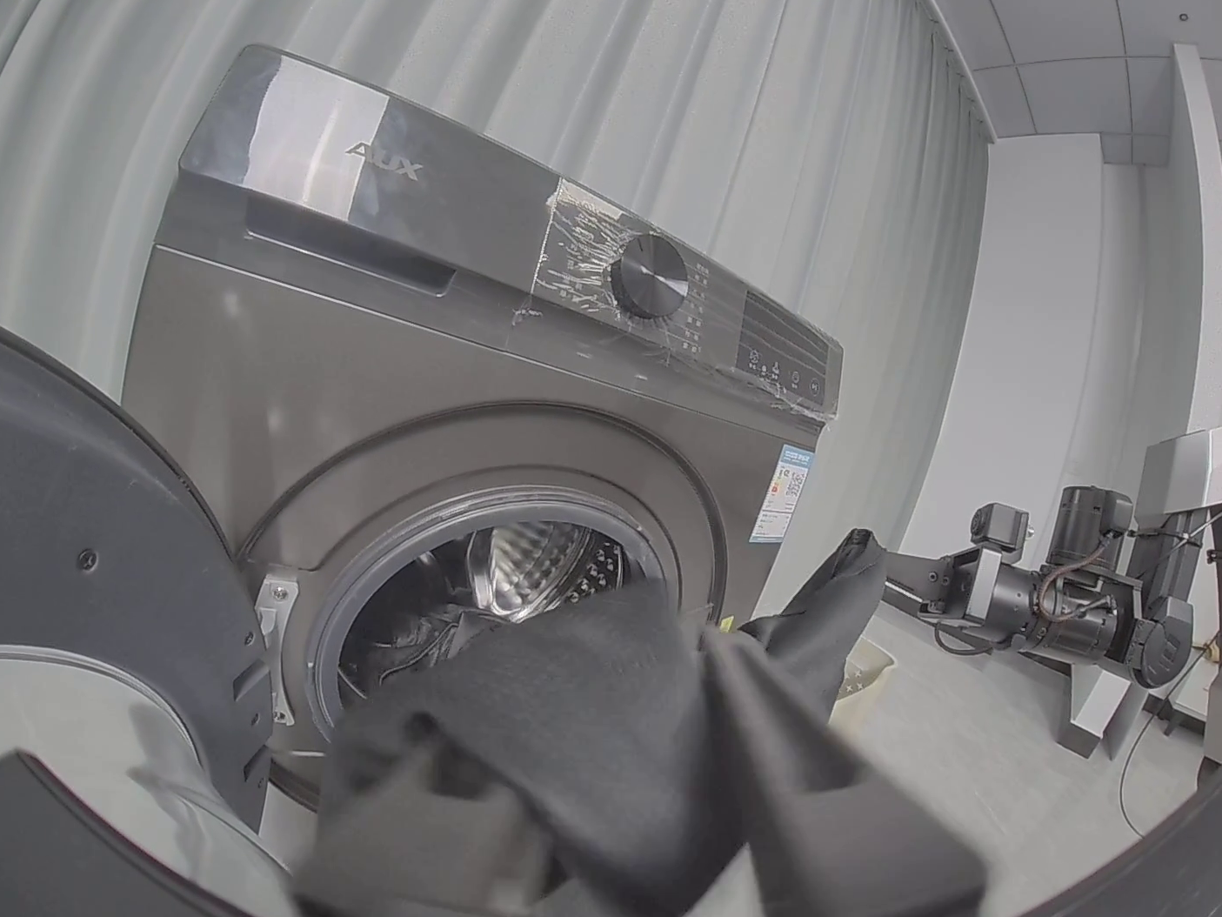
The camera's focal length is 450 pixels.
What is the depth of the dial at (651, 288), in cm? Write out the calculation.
Physical span ≈ 6.1 cm
Endpoints: (638, 235), (659, 318)
Apparent span = √((659 − 638)² + (318 − 235)²) = 86 px
Distance = focal length × physical span ÷ apparent span = 450 × 6.1 ÷ 86 = 31.9 cm
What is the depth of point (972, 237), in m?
2.063
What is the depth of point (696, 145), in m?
0.970
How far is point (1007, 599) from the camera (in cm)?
23.8
